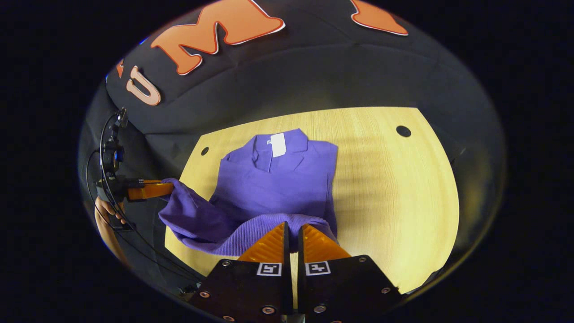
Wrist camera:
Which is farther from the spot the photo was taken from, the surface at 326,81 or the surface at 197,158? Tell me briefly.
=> The surface at 197,158, it's more distant.
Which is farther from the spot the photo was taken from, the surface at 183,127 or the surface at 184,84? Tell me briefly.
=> The surface at 183,127, it's more distant.
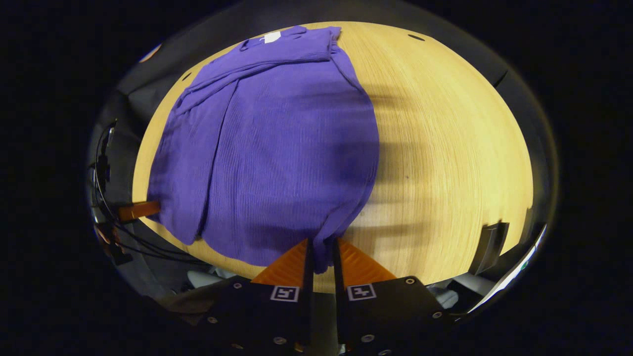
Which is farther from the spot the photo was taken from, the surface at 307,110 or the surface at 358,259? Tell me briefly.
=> The surface at 307,110, it's more distant.
